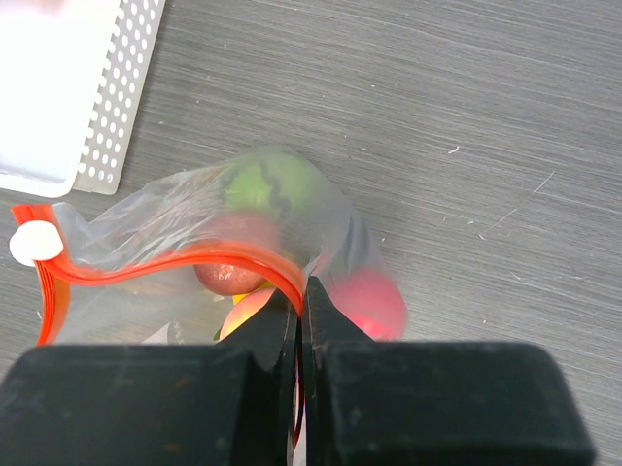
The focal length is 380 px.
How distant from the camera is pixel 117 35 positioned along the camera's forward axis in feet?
1.024

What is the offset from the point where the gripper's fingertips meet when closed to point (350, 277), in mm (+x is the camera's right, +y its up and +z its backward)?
(43, -18, -200)

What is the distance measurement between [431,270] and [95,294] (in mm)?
328

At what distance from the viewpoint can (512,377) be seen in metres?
0.032

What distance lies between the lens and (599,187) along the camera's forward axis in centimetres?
36.8

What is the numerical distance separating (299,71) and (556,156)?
267mm

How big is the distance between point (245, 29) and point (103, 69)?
0.494 ft

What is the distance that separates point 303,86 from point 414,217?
0.171 m

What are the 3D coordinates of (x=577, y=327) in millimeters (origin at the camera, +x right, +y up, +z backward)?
(262, -87, -363)

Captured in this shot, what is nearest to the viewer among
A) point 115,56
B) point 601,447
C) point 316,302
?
point 316,302

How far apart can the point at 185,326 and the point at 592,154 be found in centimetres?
43.0

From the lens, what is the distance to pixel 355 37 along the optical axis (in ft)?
1.251

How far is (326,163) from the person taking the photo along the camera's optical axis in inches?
14.83

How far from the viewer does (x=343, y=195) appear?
1.228 ft

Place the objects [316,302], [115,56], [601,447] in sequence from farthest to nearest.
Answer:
1. [601,447]
2. [115,56]
3. [316,302]

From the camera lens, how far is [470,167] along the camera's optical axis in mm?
373

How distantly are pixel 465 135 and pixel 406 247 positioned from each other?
0.409 ft

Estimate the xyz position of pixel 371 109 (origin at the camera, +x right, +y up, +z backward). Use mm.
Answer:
(65, 127, -378)

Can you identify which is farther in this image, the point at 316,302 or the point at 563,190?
the point at 563,190

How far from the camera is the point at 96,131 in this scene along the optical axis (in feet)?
1.037

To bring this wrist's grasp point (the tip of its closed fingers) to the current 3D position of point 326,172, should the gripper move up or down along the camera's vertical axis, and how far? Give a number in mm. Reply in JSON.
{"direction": "up", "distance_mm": 82}

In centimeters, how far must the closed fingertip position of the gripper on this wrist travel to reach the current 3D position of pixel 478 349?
11.7

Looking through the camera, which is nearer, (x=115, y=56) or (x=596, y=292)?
(x=115, y=56)

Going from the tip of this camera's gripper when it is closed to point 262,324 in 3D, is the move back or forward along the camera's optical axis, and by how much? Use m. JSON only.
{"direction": "back", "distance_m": 0.056}

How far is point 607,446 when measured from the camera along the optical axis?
0.358 m

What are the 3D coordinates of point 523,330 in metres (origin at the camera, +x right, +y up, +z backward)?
(0.210, -0.090, -0.365)
